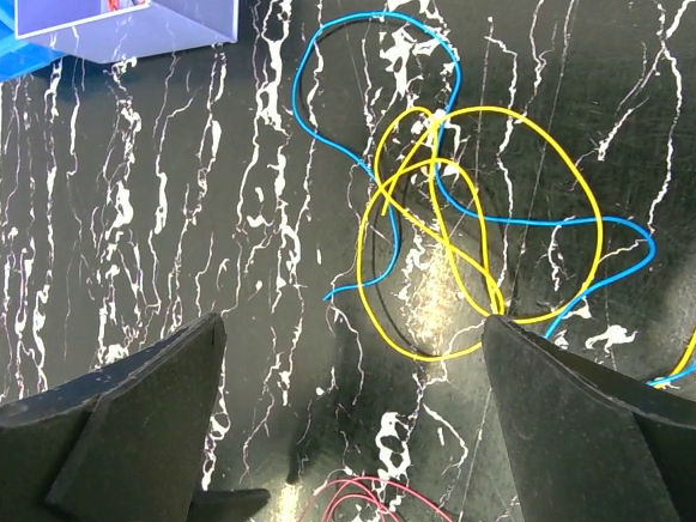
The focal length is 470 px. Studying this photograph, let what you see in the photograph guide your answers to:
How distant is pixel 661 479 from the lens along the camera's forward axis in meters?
0.062

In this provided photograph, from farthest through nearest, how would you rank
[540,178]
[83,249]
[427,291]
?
[83,249]
[427,291]
[540,178]

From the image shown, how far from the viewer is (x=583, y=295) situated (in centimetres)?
23.9

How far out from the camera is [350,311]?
315 millimetres

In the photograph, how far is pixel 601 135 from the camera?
0.232m

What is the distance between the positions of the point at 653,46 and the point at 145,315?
16.45 inches

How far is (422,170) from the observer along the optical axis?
283 millimetres

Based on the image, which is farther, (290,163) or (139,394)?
(290,163)

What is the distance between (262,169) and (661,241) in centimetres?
25.4

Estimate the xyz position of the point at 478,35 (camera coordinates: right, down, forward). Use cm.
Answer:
(7.3, -12.7, 26.1)

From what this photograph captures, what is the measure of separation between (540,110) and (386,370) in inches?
7.04

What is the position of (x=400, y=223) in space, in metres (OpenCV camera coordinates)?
(0.033, -0.023, 0.292)

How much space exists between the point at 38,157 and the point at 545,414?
568 mm

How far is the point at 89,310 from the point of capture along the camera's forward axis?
47.2 cm

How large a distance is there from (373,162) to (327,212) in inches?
1.84

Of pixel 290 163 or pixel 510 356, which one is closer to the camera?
pixel 510 356

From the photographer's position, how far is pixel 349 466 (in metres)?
0.323

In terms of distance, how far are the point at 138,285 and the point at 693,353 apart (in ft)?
1.359

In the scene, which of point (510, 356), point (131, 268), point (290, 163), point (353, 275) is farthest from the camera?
point (131, 268)

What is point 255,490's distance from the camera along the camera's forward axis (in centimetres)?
34.2

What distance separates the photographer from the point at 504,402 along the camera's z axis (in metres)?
0.127

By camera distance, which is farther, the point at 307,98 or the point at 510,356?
the point at 307,98

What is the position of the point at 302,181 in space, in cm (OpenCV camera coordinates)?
(-3.2, -5.5, 32.8)
